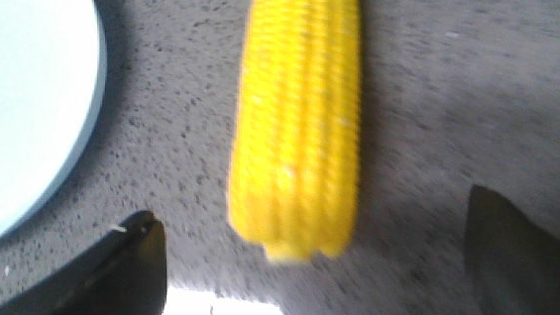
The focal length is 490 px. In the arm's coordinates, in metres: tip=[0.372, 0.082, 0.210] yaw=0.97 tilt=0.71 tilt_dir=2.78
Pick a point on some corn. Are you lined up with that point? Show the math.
Corn: at (293, 175)
Spot straight below the gripper: (366, 255)
Gap right in the image ≈ -0.019 m
Gap up in the image ≈ 0.026 m
Image right, in the arm's axes = (cos(yaw), sin(yaw)) = (cos(0.97), sin(0.97)) = (0.565, 0.825)
Image up, in the arm's axes = (-sin(yaw), cos(yaw)) = (-0.825, 0.565)
Move = gap right * image right + gap up * image up = -0.019 * (0.565, 0.825) + 0.026 * (-0.825, 0.565) = (-0.032, -0.001) m
Target = tip + move = (0.372, 0.082) + (-0.032, -0.001) = (0.340, 0.081) m
Length of the move = sqrt((-0.032)^2 + (-0.001)^2) = 0.032 m
Lined up (within 0.02 m)? 0.032 >= 0.02, so no
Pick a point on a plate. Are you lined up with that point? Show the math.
Plate: at (49, 32)
Spot straight below the gripper: (366, 255)
Gap right in the image ≈ -0.160 m
Gap up in the image ≈ 0.117 m
Image right, in the arm's axes = (cos(yaw), sin(yaw)) = (cos(0.97), sin(0.97)) = (0.565, 0.825)
Image up, in the arm's axes = (-sin(yaw), cos(yaw)) = (-0.825, 0.565)
Move = gap right * image right + gap up * image up = -0.160 * (0.565, 0.825) + 0.117 * (-0.825, 0.565) = (-0.187, -0.066) m
Target = tip + move = (0.372, 0.082) + (-0.187, -0.066) = (0.185, 0.016) m
Length of the move = sqrt((-0.187)^2 + (-0.066)^2) = 0.198 m
Lined up (within 0.02 m)? 0.198 >= 0.02, so no
